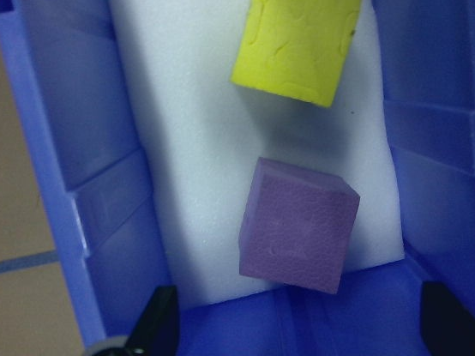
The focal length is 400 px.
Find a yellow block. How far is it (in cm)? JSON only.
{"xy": [297, 34], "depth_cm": 21.0}
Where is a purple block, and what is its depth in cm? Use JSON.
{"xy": [297, 235], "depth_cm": 22.8}
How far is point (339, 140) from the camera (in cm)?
28.3
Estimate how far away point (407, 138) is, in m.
0.25
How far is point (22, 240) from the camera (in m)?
0.31
